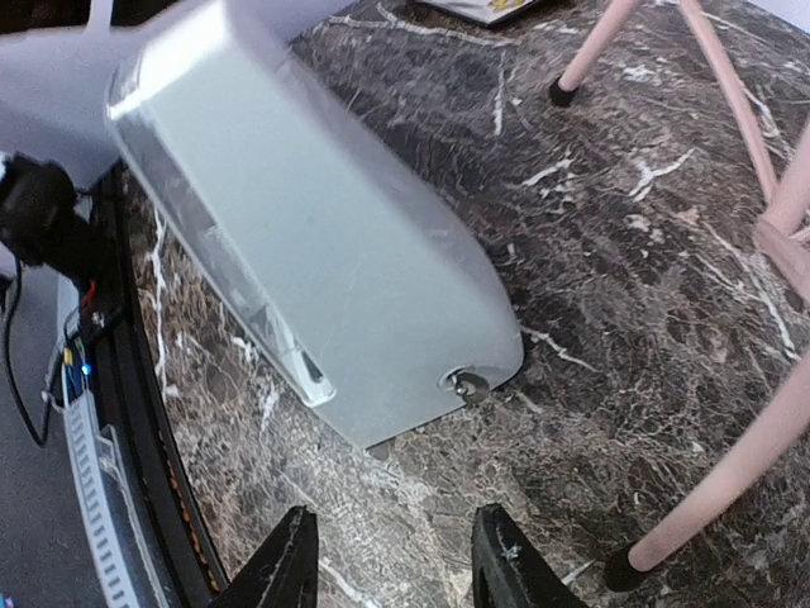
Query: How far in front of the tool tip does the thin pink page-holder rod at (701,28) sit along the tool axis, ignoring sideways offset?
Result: approximately 12.6 cm
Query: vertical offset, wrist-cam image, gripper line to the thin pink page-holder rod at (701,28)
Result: up by 14.6 cm
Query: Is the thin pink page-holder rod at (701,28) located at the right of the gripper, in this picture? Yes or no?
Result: yes
